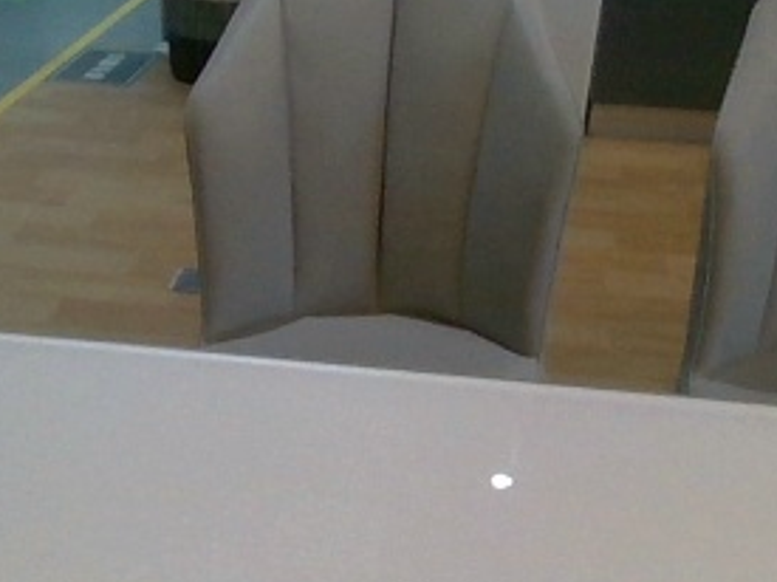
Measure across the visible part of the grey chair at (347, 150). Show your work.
Actual size: about 45.4 cm
Opposite edges: (188, 136), (574, 172)
Size in pixels = sqrt((574 - 188)^2 + (172 - 136)^2) = 388 px
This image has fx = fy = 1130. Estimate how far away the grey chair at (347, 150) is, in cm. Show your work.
Distance from the camera = focal length * actual size / size in pixels = 1130 * 45.4 / 388 = 132.2 cm
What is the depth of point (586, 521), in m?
0.70
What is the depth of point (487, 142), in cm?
133.1
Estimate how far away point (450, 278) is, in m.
1.46
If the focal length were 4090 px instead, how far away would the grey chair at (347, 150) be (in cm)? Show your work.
Distance from the camera = focal length * actual size / size in pixels = 4090 * 45.4 / 388 = 478.6 cm
